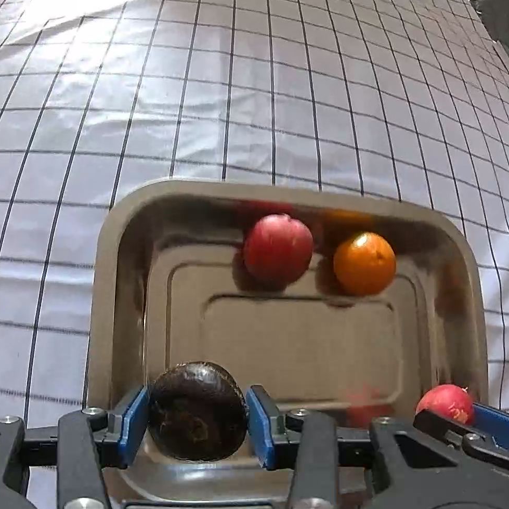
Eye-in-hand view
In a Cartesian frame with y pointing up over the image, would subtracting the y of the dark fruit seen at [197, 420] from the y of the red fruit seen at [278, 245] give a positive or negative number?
positive
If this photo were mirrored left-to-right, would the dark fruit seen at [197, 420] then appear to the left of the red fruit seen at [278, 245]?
no
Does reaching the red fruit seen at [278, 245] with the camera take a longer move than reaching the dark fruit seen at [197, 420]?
yes
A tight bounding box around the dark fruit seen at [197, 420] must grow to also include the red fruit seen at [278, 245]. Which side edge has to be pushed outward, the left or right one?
right
